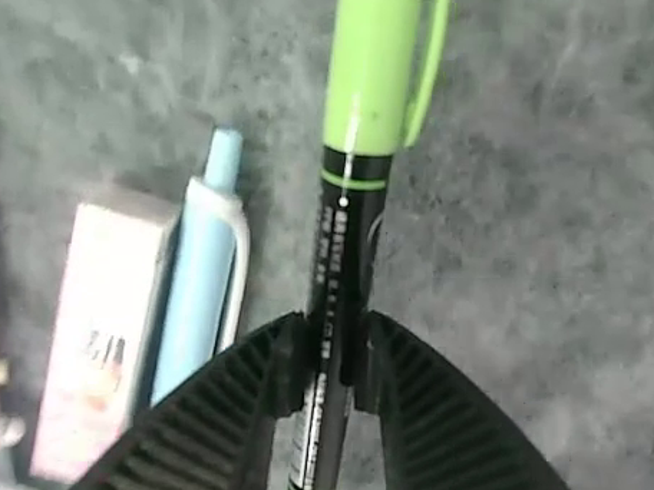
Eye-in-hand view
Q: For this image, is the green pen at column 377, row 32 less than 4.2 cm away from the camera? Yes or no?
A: No
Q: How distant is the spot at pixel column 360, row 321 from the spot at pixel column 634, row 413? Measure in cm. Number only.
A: 7.0
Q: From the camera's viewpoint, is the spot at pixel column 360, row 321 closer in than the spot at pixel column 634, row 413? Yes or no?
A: Yes
